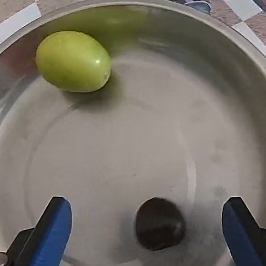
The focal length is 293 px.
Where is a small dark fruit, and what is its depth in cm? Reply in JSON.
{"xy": [159, 223], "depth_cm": 14.2}
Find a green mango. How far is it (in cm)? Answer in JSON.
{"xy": [73, 61], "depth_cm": 17.0}
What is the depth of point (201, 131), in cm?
17.6
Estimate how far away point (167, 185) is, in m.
0.170
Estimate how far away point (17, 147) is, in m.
0.193
